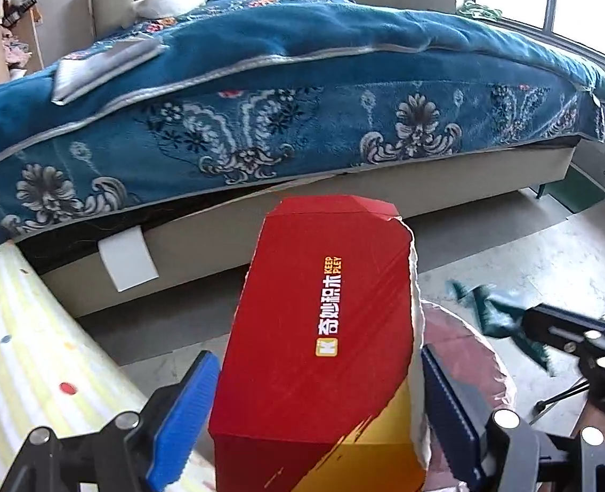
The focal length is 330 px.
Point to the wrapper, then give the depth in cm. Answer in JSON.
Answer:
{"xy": [487, 308], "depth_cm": 14.6}

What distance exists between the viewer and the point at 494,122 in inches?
22.24

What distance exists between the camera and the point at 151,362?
0.617 metres

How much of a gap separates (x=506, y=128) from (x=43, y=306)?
0.854 m

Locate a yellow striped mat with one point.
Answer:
[24,340]

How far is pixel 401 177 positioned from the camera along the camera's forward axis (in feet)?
2.060

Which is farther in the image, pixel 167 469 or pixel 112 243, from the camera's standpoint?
pixel 112 243

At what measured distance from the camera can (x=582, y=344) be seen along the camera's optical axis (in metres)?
0.102

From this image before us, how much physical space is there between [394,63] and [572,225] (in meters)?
0.994

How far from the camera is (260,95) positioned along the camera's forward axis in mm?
401

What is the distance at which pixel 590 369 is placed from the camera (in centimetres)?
8.5

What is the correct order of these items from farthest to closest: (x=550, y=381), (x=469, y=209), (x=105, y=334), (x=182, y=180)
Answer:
(x=469, y=209) → (x=105, y=334) → (x=550, y=381) → (x=182, y=180)

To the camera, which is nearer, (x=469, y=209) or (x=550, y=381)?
(x=550, y=381)

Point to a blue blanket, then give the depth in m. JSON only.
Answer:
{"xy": [290, 101], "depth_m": 0.420}

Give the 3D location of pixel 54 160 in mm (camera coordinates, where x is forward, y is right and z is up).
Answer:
(338, -332, 122)

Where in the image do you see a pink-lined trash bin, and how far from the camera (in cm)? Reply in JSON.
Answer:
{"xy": [472, 356], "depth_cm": 33.5}

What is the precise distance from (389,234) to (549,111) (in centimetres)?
80.3

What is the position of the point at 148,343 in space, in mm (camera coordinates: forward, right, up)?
(652, -344, -209)

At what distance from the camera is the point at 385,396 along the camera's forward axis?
92 mm

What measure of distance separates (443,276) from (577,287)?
1.484 feet

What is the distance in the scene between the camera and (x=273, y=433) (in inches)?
3.43
